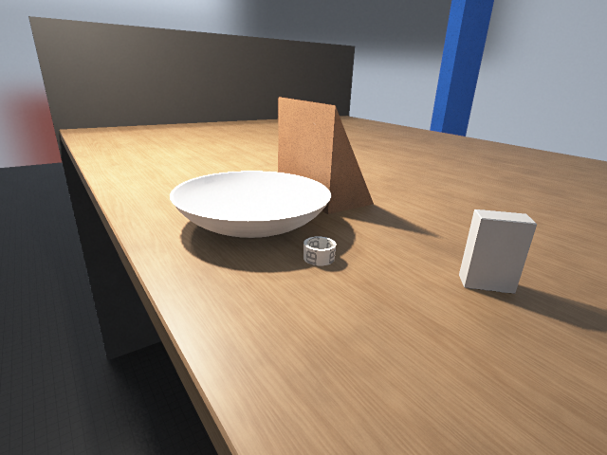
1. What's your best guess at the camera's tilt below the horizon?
23 degrees
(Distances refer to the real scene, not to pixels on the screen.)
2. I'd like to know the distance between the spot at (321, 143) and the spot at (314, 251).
0.18 m
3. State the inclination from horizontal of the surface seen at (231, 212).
2 degrees
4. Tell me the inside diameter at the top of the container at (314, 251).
0.03 m
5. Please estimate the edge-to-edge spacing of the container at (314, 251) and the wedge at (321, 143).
0.11 m
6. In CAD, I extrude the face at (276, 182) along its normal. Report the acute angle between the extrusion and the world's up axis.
53 degrees
